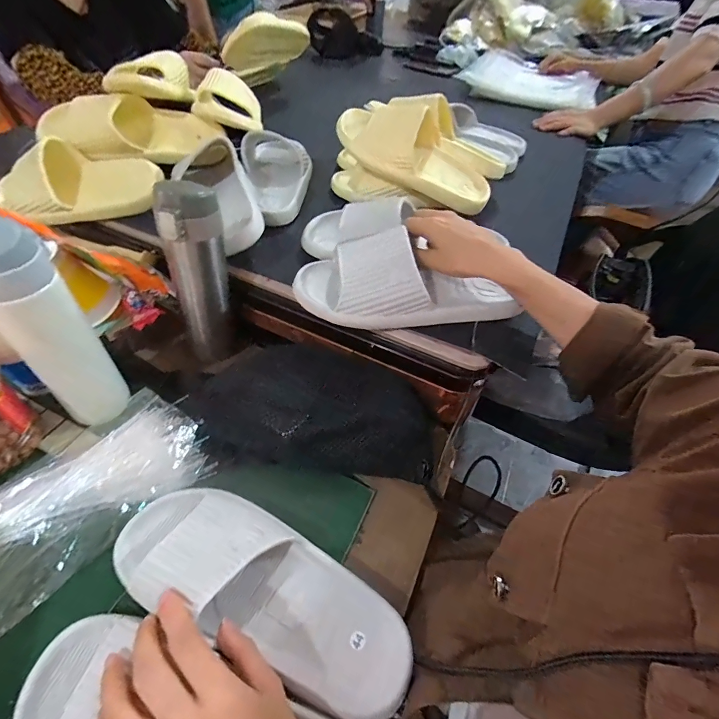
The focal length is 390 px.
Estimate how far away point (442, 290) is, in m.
0.404
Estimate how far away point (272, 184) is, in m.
0.563
